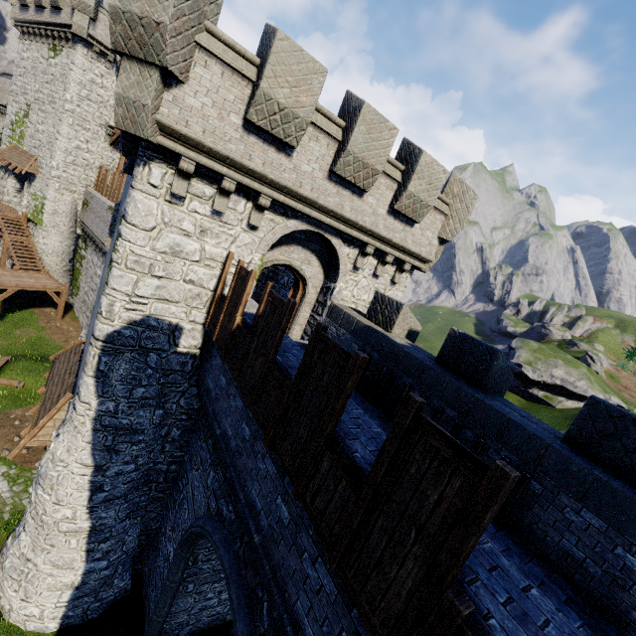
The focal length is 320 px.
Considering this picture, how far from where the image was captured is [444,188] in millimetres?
11609

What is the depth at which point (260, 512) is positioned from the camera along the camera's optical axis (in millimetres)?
5402

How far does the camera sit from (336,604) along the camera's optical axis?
3.75 m

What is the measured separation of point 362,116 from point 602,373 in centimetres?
5861

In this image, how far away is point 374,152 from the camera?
28.6 ft

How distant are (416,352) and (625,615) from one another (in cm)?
536

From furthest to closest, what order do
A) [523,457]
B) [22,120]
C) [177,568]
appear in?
[22,120] → [177,568] → [523,457]

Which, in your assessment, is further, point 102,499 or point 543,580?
point 102,499

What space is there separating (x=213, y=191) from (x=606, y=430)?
946 cm

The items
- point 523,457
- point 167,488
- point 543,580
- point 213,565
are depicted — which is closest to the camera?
point 543,580

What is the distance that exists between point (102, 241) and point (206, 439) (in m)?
19.5

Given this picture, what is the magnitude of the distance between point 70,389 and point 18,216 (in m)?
24.5

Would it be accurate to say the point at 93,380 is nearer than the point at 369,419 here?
No

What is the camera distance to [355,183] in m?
9.06

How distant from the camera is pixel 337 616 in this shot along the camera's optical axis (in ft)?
12.2

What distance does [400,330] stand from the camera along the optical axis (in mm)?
9594

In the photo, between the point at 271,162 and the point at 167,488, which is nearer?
the point at 271,162

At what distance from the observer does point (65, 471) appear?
8.66 m

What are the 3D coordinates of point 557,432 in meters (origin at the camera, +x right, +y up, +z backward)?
(4.68, -2.24, -6.20)

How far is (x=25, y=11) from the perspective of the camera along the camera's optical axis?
24984mm

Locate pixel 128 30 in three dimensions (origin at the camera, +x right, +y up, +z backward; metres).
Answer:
(-3.57, 5.42, -5.99)

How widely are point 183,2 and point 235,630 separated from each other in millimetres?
11470

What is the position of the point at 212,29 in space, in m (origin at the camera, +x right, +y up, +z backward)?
(-2.16, 5.90, -6.50)
